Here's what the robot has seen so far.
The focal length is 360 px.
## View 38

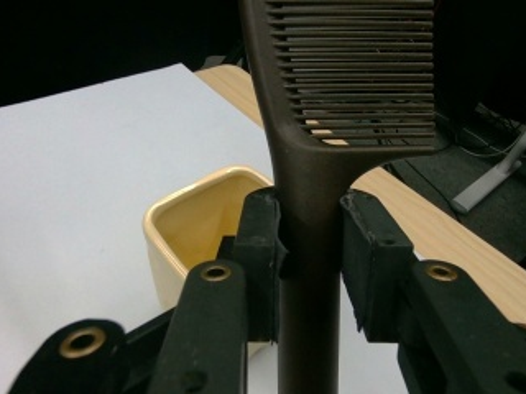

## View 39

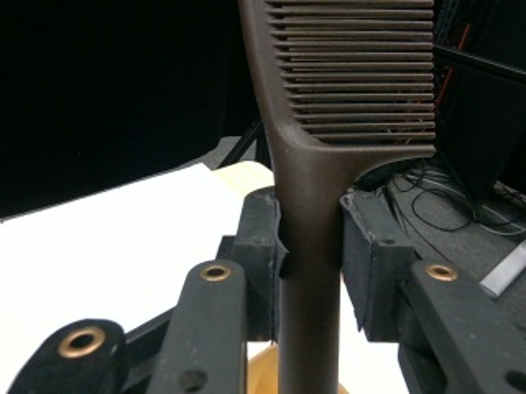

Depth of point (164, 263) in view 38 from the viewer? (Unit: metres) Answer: Maybe 0.189 meters.
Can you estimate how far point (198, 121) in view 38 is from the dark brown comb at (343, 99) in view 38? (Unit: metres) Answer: Around 0.393 meters, point to point.
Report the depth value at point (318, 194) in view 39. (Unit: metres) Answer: Around 0.080 meters.
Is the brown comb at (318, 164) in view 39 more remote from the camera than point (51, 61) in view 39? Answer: no
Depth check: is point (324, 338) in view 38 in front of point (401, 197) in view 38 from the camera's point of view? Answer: yes
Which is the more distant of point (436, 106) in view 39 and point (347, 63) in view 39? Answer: Farther: point (436, 106) in view 39
